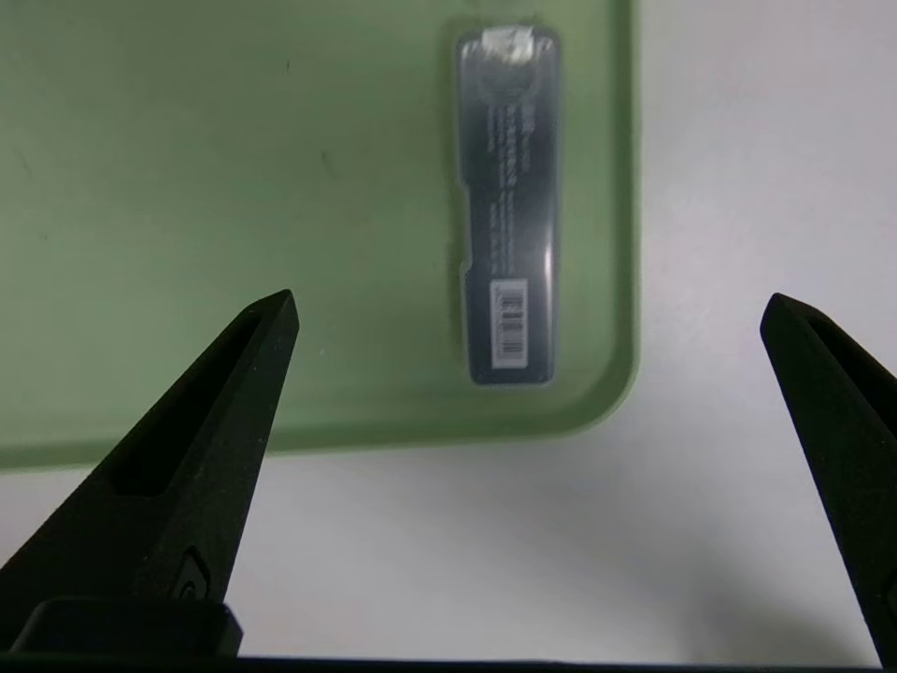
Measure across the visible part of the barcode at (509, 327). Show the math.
Physical size ≈ 3.4 cm
Edges: (508, 280), (510, 367)
Size in the image = √((510 - 508)² + (367 - 280)²) = 87 px
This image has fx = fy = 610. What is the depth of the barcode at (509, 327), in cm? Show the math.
Distance = focal length · physical size / size in the image = 610 · 3.4 / 87 = 23.8 cm
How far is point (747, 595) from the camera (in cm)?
29.0
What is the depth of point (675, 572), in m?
0.286
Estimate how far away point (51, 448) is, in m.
0.268
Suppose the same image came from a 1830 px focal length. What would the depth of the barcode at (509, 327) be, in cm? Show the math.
Distance = focal length · physical size / size in the image = 1830 · 3.4 / 87 = 71.5 cm
